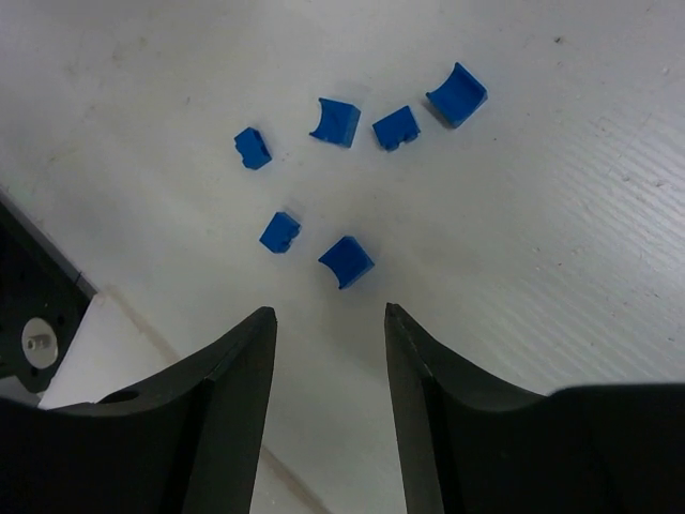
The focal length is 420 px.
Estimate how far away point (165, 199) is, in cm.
21.5
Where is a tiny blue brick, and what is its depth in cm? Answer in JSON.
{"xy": [348, 261], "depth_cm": 17.5}
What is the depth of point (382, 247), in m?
0.174
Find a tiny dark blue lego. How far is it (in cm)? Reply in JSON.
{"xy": [457, 99], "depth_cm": 15.6}
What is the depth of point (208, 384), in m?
0.081
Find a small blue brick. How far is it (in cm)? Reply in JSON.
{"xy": [250, 145], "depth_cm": 18.8}
